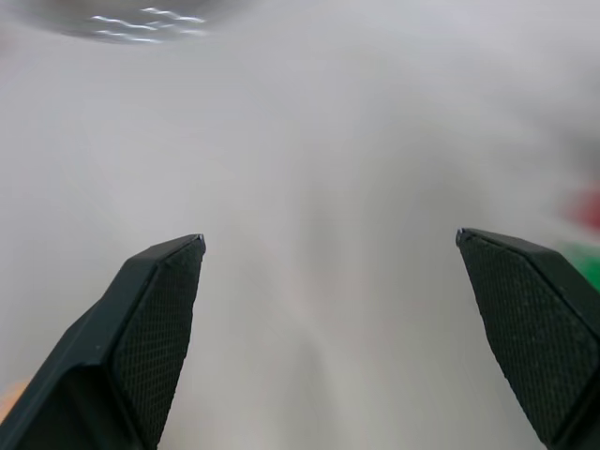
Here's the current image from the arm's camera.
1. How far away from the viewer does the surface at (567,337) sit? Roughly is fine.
about 0.06 metres
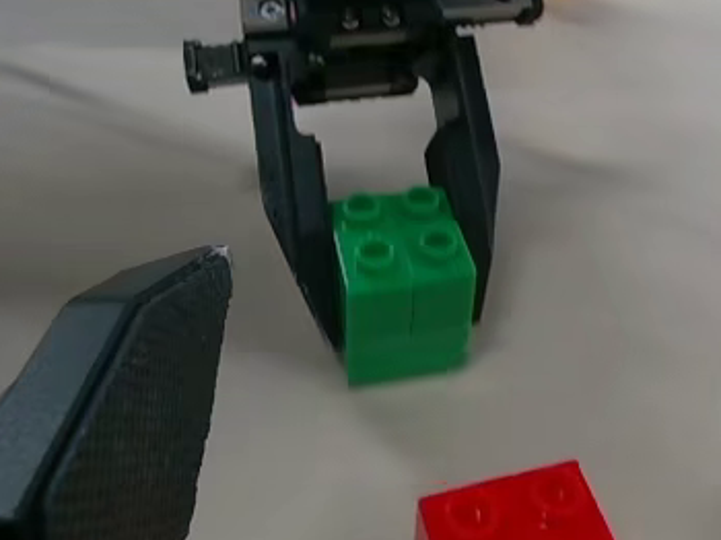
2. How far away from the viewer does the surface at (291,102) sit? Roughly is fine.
about 0.21 metres
